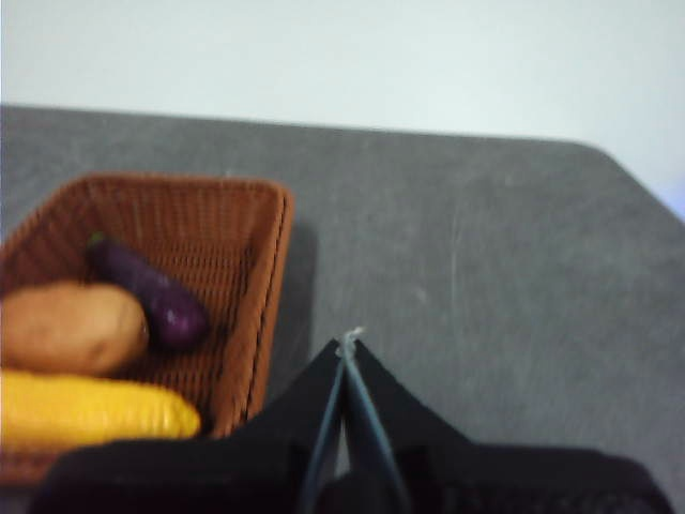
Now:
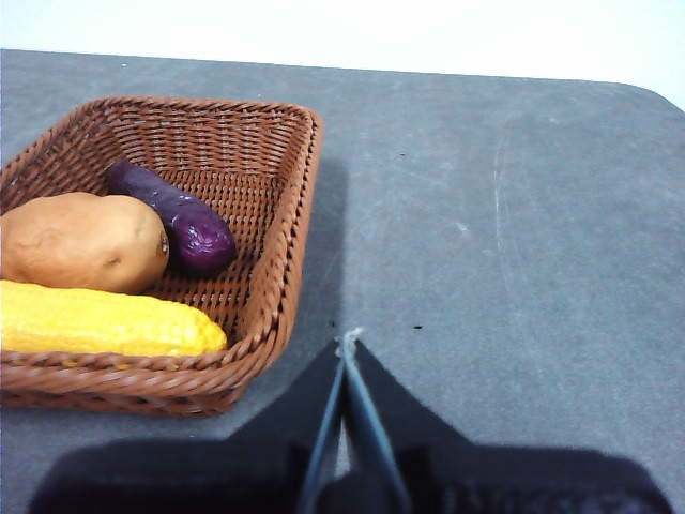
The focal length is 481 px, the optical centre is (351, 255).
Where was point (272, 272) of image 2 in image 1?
[243, 360]
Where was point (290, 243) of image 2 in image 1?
[259, 331]
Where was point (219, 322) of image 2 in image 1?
[195, 399]
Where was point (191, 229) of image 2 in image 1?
[169, 312]
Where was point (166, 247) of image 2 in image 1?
[146, 330]
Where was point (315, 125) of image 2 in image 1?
[285, 201]
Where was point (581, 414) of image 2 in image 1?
hidden
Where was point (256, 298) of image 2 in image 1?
[228, 380]
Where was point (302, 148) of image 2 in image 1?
[273, 224]
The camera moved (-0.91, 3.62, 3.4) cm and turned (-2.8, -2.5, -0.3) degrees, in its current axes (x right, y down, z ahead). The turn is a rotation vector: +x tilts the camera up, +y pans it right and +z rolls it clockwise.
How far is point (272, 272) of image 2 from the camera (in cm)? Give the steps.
In image 1: (243, 360)
Lens distortion: small
With the camera's turn undone = (243, 360) rotated by (2.8, 2.5, 0.3) degrees = (265, 334)
Parallax in y = 334 - 272 = 62 px
Pixels from centre = 334 - 255 = 79 px
Depth = (focal length · move down - pixels from centre · move ahead) / parallax = (481 · 3.62 - 79 · 3.4) / 62 = (1741.22 - 268.6) / 62 = 1472.62 / 62 = 23.8 cm
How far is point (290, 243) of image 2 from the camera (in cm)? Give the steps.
In image 1: (259, 331)
Lens distortion: small
With the camera's turn undone = (259, 331) rotated by (2.8, 2.5, 0.3) degrees = (281, 306)
Parallax in y = 306 - 243 = 63 px
Pixels from centre = 306 - 255 = 51 px
Depth = (focal length · move down - pixels from centre · move ahead) / parallax = (481 · 3.62 - 51 · 3.4) / 63 = (1741.22 - 173.4) / 63 = 1567.82 / 63 = 24.9 cm
